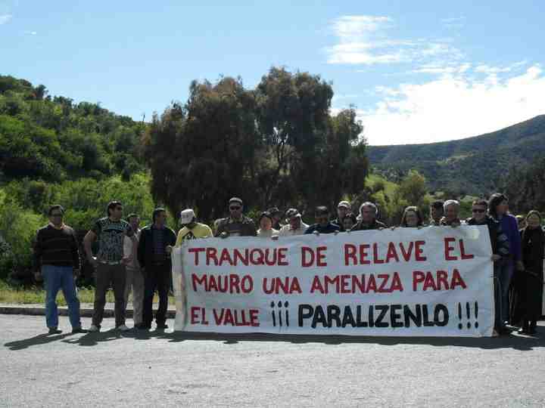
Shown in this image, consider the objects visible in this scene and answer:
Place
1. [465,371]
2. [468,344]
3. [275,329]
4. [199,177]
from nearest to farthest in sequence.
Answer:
1. [465,371]
2. [468,344]
3. [275,329]
4. [199,177]

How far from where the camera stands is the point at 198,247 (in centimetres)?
1170

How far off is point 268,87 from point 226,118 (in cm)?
630

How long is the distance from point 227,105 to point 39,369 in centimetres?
4169

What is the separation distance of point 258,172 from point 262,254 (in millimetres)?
39008

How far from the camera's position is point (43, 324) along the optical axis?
42.1ft

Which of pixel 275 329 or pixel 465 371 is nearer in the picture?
pixel 465 371

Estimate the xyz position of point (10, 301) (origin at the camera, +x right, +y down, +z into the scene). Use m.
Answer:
(-5.97, 2.23, 16.69)

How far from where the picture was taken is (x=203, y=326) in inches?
446

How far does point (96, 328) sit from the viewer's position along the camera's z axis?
11477 mm

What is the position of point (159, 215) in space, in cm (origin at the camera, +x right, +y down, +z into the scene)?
(-185, 19, 1198)

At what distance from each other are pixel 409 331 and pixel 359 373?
2.98 m

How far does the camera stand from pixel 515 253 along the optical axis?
10383mm

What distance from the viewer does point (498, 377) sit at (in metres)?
6.88

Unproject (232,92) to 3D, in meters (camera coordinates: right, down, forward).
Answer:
(-2.71, -7.61, 50.03)

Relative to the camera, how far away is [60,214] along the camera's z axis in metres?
11.7

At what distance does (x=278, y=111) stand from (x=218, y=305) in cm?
4196

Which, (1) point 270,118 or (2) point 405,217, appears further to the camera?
(1) point 270,118

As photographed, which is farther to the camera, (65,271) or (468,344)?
(65,271)

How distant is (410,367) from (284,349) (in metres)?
2.03

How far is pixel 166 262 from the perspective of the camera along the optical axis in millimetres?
11930

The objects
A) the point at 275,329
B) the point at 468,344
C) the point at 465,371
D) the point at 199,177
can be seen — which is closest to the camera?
the point at 465,371

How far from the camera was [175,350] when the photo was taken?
903 centimetres
